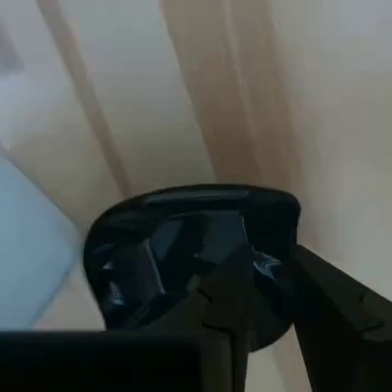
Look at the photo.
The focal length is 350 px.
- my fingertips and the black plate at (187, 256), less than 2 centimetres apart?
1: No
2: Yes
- 1
